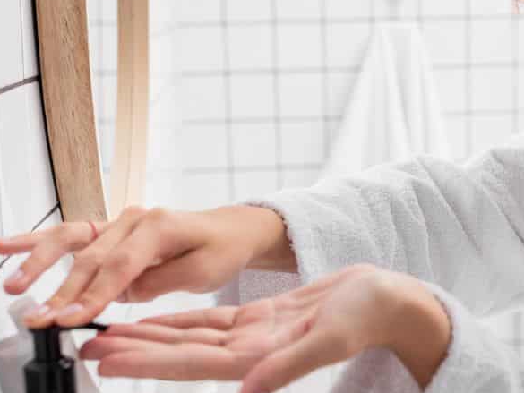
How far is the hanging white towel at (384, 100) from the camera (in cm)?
216.6
